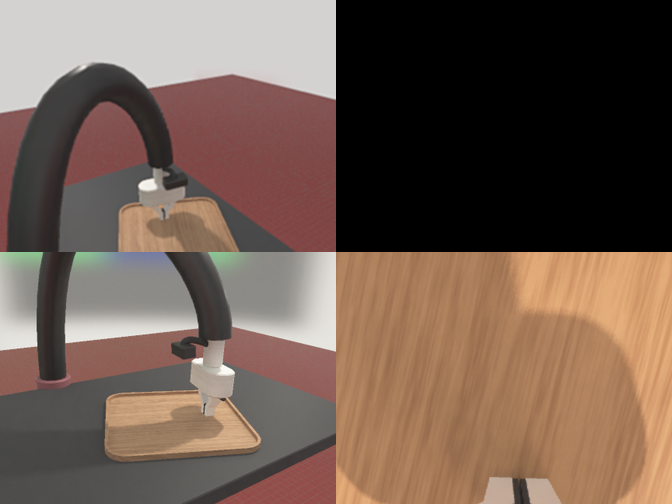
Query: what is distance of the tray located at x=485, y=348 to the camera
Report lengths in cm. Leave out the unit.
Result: 14.0
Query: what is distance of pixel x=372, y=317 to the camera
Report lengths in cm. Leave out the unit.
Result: 13.8
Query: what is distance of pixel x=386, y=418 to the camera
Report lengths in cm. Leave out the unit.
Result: 14.3
